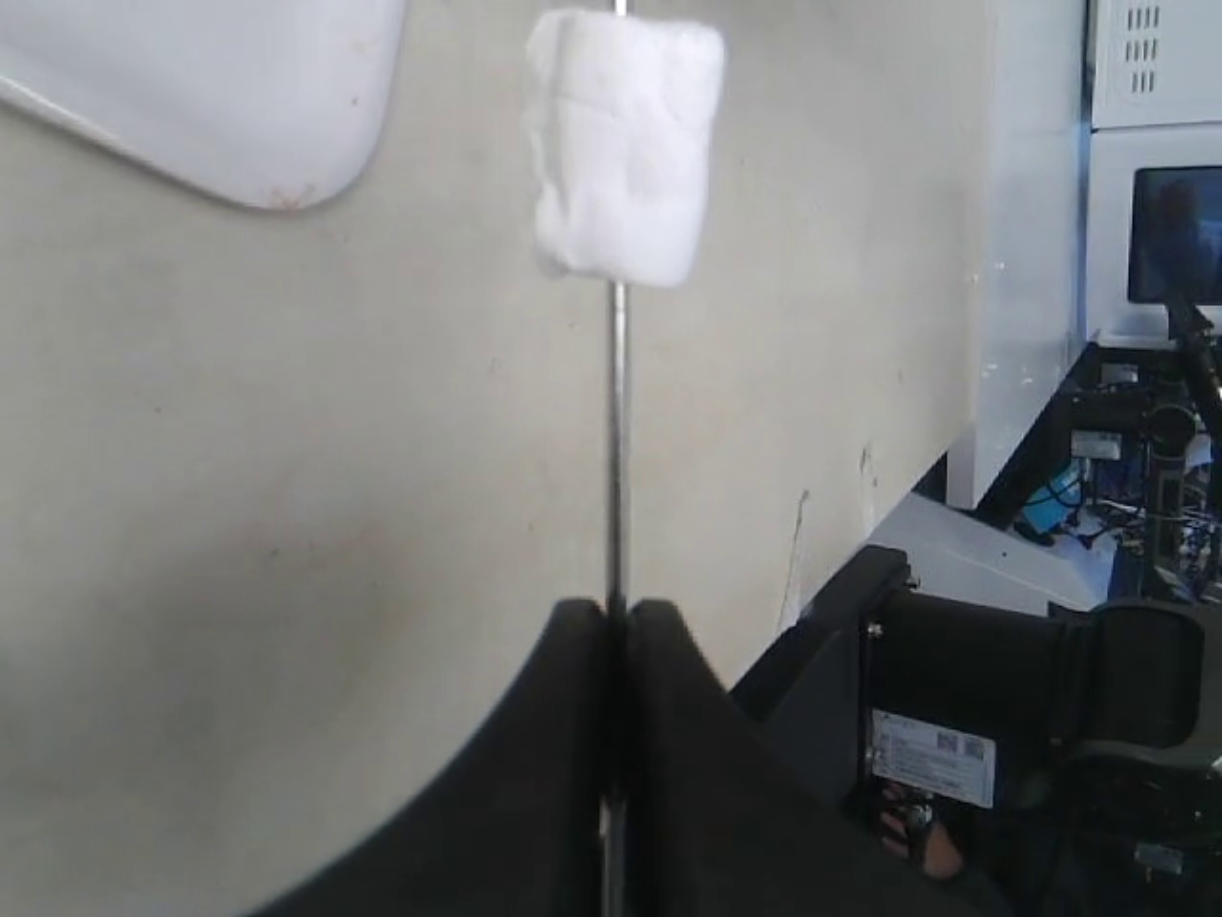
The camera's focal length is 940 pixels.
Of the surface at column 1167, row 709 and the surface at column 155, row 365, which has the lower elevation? the surface at column 155, row 365
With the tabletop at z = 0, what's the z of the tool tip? about 9.5 centimeters
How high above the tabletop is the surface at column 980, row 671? about 7.7 centimeters
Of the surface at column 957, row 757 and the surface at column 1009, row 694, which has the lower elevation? the surface at column 957, row 757
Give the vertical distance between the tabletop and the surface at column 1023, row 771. about 9.8 centimeters
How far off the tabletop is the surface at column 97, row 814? about 0.0 centimeters
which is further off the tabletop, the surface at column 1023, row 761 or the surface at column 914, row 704 the surface at column 1023, row 761
